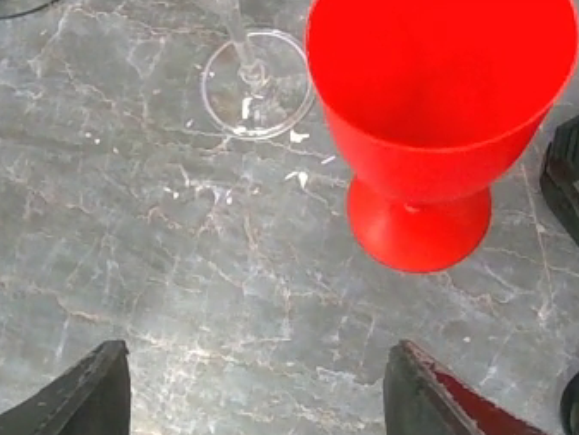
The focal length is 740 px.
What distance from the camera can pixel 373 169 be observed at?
259 mm

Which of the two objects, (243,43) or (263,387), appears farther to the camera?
(243,43)

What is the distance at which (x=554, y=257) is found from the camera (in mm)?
381

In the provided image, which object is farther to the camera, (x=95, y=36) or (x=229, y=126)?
(x=95, y=36)

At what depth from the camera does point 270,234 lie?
40.4 cm

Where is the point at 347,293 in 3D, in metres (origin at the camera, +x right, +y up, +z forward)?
(0.030, -0.040, 0.389)

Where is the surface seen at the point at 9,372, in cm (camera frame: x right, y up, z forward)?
(-15.5, -8.6, 40.1)

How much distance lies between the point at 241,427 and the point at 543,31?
23.5cm

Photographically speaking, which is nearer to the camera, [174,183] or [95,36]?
[174,183]

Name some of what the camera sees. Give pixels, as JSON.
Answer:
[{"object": "red wine glass", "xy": [442, 45]}]

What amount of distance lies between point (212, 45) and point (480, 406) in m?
0.369

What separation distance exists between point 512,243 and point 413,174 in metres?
0.155

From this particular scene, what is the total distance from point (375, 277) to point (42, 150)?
0.211 meters

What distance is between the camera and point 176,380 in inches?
15.24

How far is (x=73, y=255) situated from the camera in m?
0.417

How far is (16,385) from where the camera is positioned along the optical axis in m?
0.398

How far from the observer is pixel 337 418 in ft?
1.215

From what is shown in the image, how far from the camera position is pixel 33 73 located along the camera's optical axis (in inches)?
17.97
